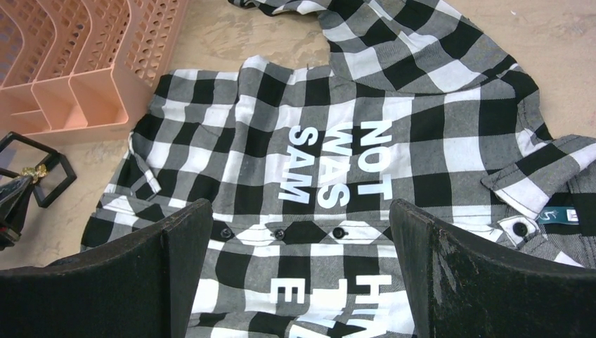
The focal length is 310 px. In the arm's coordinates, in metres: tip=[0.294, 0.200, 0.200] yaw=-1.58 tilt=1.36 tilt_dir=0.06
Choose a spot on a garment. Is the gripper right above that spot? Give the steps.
Garment: at (408, 122)
Where the gripper would land: (359, 265)
Offset right in the picture ≈ 0.070 m
Offset up in the picture ≈ 0.148 m
Picture right, in the arm's axes = (cos(yaw), sin(yaw)) = (cos(-1.58), sin(-1.58)) = (-0.009, -1.000)
Picture up, in the arm's axes = (-sin(yaw), cos(yaw)) = (1.000, -0.009)
Move = offset right × picture right + offset up × picture up = 0.070 × (-0.009, -1.000) + 0.148 × (1.000, -0.009) = (0.147, -0.071) m
Target = tip + move = (0.294, 0.200) + (0.147, -0.071) = (0.441, 0.129) m
Distance to move = √(0.147² + (-0.071)²) = 0.163 m
Lined up (within 0.02 m)? 0.163 ≥ 0.02, so no
